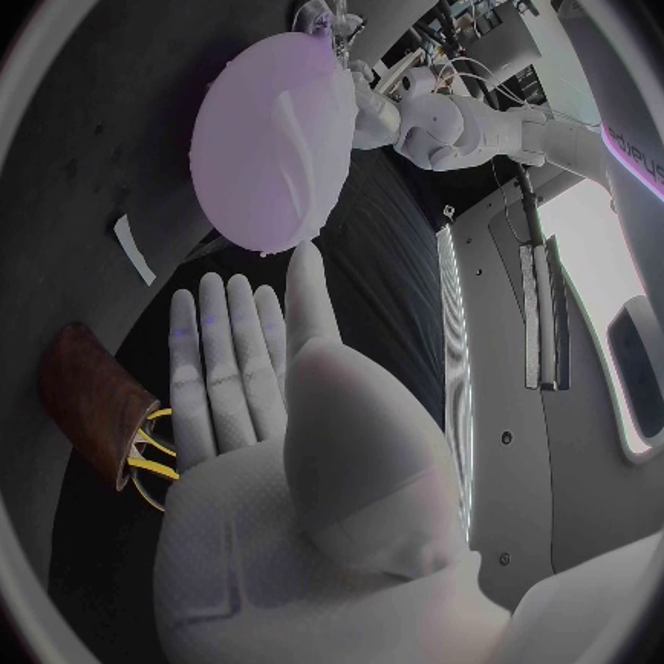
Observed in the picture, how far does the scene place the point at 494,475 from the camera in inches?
34.63

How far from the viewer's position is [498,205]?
1.875 m

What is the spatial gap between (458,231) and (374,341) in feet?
7.333

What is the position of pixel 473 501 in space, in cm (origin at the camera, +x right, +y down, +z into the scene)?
(84.8, 81.4, 90.2)

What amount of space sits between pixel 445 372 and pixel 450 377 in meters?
0.054

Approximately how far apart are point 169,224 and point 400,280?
1469 mm

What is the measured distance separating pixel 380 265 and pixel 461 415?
103.1 centimetres

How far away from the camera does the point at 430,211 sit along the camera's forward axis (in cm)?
257.0

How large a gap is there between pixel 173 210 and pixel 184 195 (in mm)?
20

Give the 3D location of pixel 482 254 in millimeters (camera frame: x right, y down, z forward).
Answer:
(1622, -669, 1811)

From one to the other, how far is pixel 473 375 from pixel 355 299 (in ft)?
3.500

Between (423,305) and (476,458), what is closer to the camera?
(476,458)

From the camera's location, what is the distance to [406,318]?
1.367 metres

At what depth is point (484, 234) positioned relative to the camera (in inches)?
75.18

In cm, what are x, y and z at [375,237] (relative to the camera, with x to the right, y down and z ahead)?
(32.1, -55.5, 143.7)

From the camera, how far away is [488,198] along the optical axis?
81.70 inches

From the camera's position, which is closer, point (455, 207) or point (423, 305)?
point (423, 305)

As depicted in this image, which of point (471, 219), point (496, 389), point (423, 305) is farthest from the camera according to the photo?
point (471, 219)

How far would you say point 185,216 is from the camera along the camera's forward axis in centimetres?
22.9

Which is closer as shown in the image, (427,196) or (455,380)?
(455,380)

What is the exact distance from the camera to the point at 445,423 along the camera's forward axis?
1288 millimetres

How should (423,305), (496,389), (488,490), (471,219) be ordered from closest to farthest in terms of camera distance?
(488,490)
(496,389)
(423,305)
(471,219)

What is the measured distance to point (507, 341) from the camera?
3.969 ft
